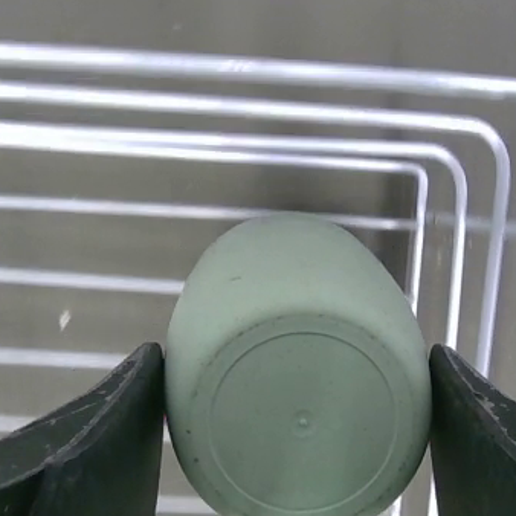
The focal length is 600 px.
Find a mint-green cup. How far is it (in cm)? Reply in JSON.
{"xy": [299, 380], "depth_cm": 11.4}
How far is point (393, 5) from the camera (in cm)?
23.2
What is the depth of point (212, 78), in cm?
23.5
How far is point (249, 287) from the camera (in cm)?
12.0
